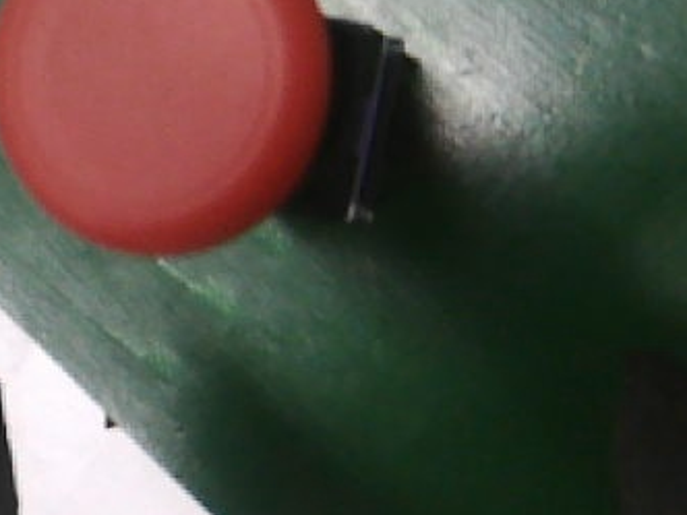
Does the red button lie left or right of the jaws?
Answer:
left
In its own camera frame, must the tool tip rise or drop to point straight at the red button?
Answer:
up
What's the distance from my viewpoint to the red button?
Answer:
3.7 inches
